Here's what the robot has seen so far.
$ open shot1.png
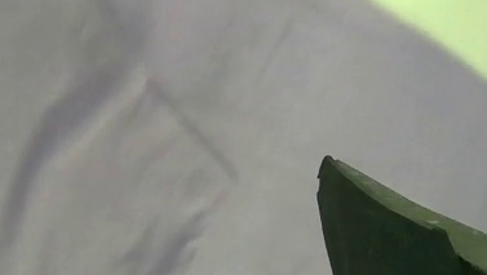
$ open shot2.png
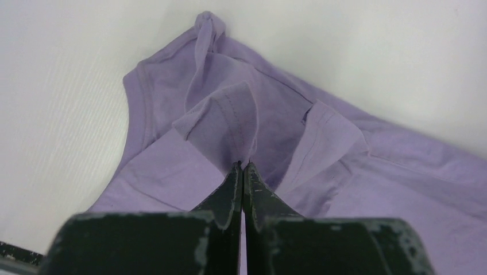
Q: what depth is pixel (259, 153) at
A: Maybe 28.2 centimeters.
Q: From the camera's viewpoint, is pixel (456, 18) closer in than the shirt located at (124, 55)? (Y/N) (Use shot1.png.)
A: N.
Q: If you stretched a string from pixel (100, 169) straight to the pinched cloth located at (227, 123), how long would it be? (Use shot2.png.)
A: Looks like 17.8 centimeters.
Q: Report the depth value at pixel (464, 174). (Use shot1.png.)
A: Roughly 41.6 centimeters.
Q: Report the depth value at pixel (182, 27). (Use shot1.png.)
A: The camera is 29.1 centimeters from pixel (182, 27).
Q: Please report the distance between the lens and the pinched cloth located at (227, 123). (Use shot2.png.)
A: Depth: 17.1 centimeters.
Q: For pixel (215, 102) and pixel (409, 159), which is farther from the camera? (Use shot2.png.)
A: The more distant is pixel (409, 159).
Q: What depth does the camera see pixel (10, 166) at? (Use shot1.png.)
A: 25.9 centimeters from the camera.
